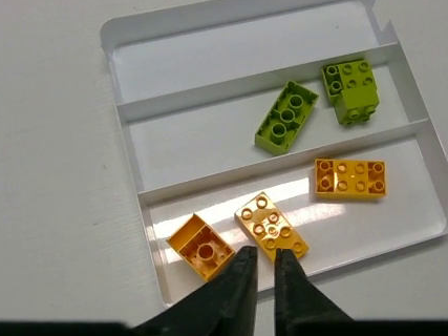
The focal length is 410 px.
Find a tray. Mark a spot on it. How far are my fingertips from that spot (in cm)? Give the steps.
Where the fingertips would meet: at (265, 257), depth ≈ 14.9 cm
Tray: at (200, 69), depth ≈ 39.3 cm
Ahead = object depth - fingertip depth = 39.3 - 14.9 = 24.4 cm
Right of the fingertips ≈ -7.1 cm
Down from the fingertips ≈ -15.1 cm
Total distance = √(ahead² + right² + down²) = √(24.4² + (-7.1)² + (-15.1)²) = 29.6 cm
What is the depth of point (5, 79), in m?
0.375
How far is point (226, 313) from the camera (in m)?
0.088
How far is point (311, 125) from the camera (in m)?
0.391
